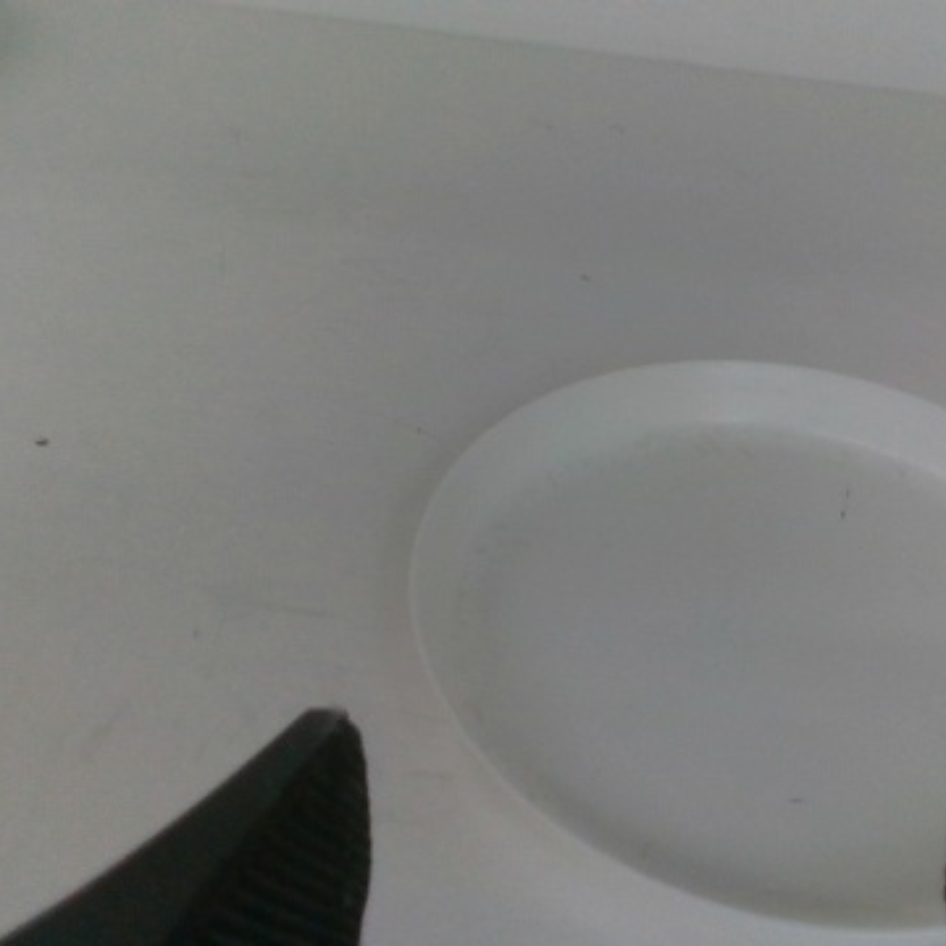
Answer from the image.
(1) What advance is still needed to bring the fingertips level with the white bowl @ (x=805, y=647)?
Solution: 16.5 centimeters.
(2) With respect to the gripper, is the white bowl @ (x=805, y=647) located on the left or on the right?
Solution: Right.
